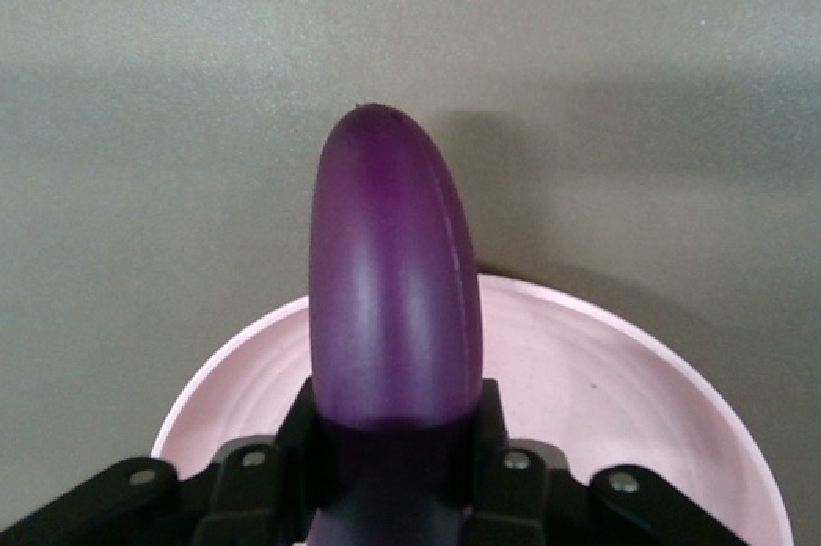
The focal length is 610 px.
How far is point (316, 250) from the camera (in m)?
0.126
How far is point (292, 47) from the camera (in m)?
0.183
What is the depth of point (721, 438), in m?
0.170
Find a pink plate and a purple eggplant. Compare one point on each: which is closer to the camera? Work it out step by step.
Pink plate: at (595, 388), depth ≈ 18.5 cm
Purple eggplant: at (393, 281), depth ≈ 11.6 cm
Depths: 11.6 < 18.5
Answer: purple eggplant
